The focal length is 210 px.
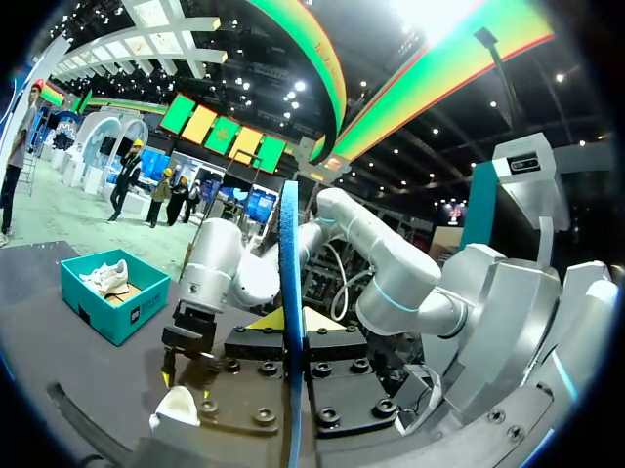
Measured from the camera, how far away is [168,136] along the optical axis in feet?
18.473

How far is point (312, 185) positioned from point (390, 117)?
356.7cm

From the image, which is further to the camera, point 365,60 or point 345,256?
point 365,60

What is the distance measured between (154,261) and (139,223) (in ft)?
6.784

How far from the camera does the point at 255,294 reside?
1.571ft

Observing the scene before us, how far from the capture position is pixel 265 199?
22.673ft

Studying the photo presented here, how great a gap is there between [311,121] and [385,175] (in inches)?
132.95

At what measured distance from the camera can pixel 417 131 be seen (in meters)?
4.777

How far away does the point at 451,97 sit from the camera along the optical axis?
3.026m

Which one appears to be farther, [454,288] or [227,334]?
[227,334]

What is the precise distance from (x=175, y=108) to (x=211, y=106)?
142.8cm

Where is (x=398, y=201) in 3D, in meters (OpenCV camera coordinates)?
(3.485, -1.202, 7.120)

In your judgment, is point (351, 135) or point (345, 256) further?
point (351, 135)

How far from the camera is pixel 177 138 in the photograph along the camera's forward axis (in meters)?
5.815

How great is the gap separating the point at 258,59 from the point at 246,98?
1962 mm

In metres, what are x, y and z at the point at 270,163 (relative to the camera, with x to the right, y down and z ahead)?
(-1.296, -2.560, 7.171)

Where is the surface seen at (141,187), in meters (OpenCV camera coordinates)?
(-4.549, -1.269, 4.285)

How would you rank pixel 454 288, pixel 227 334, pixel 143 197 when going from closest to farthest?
pixel 454 288 < pixel 227 334 < pixel 143 197

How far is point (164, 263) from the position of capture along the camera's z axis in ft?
8.834

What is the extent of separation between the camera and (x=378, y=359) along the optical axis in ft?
7.006

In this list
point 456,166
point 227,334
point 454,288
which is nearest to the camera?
point 454,288

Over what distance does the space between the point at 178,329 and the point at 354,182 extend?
7.714 metres

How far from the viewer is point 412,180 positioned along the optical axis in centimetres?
695.6
